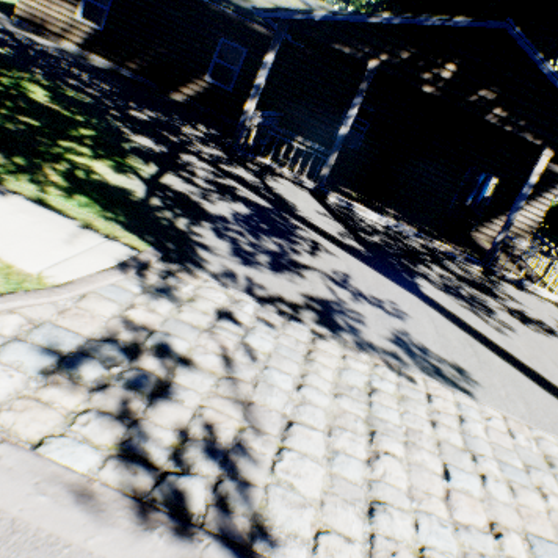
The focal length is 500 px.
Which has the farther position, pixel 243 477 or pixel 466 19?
pixel 466 19

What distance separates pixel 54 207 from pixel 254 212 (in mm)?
3980

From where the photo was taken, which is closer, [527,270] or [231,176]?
[231,176]

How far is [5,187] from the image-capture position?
6082mm

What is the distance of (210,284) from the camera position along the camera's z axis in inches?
241

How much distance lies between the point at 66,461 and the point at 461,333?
6313mm

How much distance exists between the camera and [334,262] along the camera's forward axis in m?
8.67

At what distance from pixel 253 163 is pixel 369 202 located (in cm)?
369

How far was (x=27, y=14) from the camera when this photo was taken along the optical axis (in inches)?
719

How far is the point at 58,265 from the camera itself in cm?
503

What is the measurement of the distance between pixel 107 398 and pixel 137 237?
2.90m

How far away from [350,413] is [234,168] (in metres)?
8.44

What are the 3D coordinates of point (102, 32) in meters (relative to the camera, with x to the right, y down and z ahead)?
(-6.18, -8.85, 17.90)

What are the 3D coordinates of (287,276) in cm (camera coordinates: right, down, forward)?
(16, -7, 727)

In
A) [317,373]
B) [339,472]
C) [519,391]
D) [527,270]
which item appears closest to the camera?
[339,472]

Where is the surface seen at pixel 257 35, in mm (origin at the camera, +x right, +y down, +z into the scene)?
(-712, -8554, 16852)

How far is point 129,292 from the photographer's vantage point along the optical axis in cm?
517

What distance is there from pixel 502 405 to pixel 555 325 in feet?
19.4

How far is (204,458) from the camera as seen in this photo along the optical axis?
12.1ft

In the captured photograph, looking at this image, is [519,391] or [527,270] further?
[527,270]

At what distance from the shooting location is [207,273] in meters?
6.36

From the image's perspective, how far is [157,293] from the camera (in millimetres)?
5342

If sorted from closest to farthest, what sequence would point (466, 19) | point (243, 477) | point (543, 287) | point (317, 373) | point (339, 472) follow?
point (243, 477), point (339, 472), point (317, 373), point (466, 19), point (543, 287)
